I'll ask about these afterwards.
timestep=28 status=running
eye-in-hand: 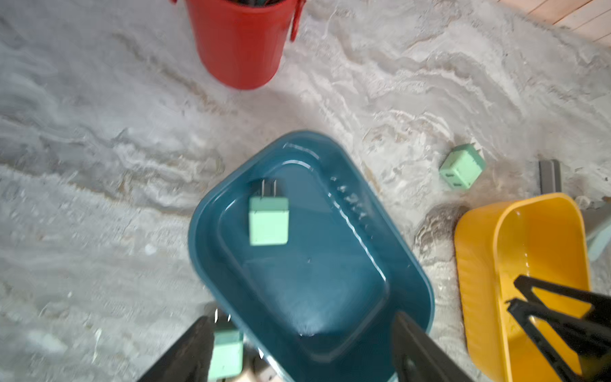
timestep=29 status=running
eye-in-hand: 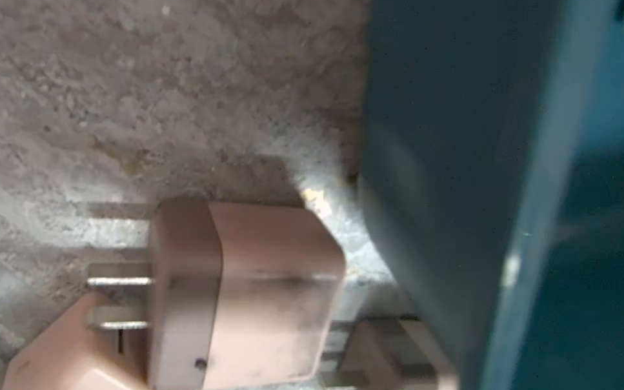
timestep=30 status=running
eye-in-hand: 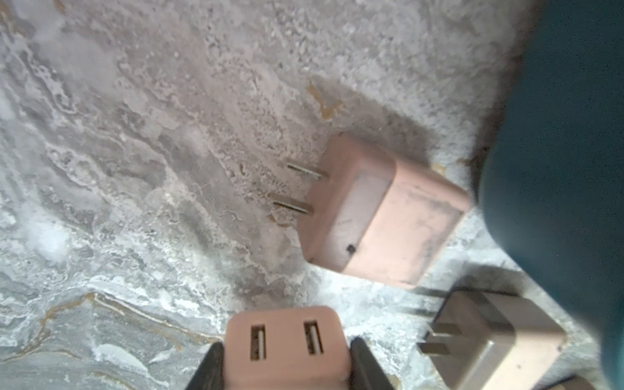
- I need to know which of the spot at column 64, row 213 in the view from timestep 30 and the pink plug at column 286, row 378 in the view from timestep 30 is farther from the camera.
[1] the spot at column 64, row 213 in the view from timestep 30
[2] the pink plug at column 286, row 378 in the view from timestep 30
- [1]
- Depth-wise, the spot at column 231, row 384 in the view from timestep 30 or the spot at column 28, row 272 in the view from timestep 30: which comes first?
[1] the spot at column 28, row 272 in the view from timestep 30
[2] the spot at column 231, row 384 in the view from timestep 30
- [2]
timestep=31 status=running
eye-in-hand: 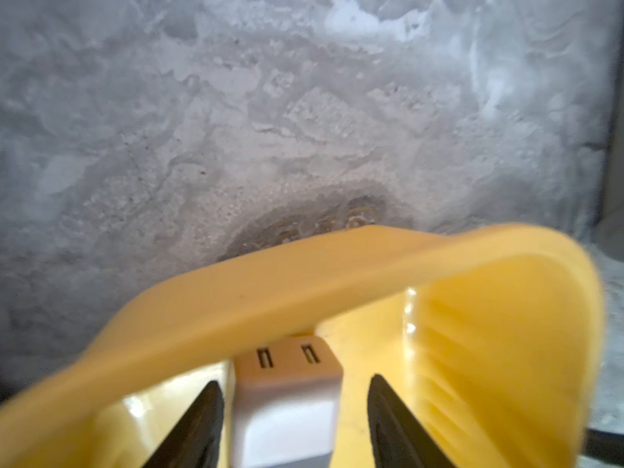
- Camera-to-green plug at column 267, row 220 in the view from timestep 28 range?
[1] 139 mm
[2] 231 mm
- [2]
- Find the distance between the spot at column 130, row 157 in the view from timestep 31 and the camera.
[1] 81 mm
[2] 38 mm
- [1]
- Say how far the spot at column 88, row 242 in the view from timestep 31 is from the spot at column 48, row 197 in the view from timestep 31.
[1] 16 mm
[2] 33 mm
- [1]
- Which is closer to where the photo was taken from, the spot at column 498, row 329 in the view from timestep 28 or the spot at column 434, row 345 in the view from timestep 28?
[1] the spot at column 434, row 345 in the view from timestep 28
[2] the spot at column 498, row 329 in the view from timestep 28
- [1]
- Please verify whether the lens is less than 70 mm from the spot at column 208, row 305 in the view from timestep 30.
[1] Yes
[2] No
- [2]
